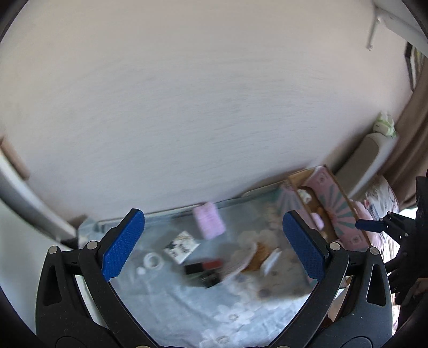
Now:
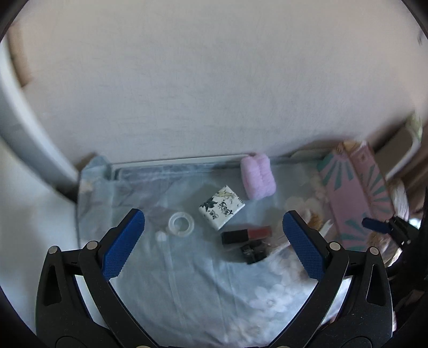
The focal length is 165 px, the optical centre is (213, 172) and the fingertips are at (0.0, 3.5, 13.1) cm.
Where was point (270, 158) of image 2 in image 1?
[218, 204]
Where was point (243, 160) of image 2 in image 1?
[194, 210]
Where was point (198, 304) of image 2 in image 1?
[174, 319]
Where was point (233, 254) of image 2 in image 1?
[196, 281]
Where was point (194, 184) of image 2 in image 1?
[160, 231]
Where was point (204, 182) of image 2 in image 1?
[168, 229]
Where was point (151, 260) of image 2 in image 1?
[135, 287]
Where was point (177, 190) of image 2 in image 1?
[148, 236]
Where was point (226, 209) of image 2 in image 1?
[184, 249]
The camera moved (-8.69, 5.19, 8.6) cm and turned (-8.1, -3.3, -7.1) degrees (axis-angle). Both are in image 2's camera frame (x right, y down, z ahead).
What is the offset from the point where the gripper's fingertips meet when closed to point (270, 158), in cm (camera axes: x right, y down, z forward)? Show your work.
Match in image 1: (218, 204)
Lens distortion: small
Corrected for the turn = (218, 204) rotated by (8.1, 3.3, 7.1) degrees = (225, 181)
Disparity in x = 225 − 270 = -45 px
Pixels from centre = 225 − 213 = 12 px
Depth = (focal length × move right − pixels from centre × move ahead) / disparity = (165 × (-8.69) − 12 × 8.6) / (-45) = (-1433.85 − 103.2) / (-45) = -1537.05 / (-45) = 34.2 cm
Right of the camera ≈ 12.3 cm
Down from the camera ≈ -3.1 cm
Offset = (right, down, depth) − fingertips = (12.3, -3.1, 34.2) − (0.0, 3.5, 13.1) = (12.3, -6.6, 21.1) cm
Would the fingertips close on that exact spot? no
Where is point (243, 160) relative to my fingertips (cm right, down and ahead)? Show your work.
Match in image 1: (194, 210)
Lens distortion: small
Corrected for the turn = (194, 210) rotated by (8.1, 3.3, 7.1) degrees = (201, 184)
Disparity in x = 201 − 243 = -42 px
Pixels from centre = 201 − 213 = -12 px
Depth = (focal length × move right − pixels from centre × move ahead) / disparity = (165 × (-8.69) − (-12) × 8.6) / (-42) = (-1433.85 − (-103.2)) / (-42) = -1330.65 / (-42) = 31.7 cm
Right of the camera ≈ 5.9 cm
Down from the camera ≈ -2.4 cm
Offset = (right, down, depth) − fingertips = (5.9, -2.4, 31.7) − (0.0, 3.5, 13.1) = (5.9, -5.9, 18.6) cm
Would the fingertips close on that exact spot? no
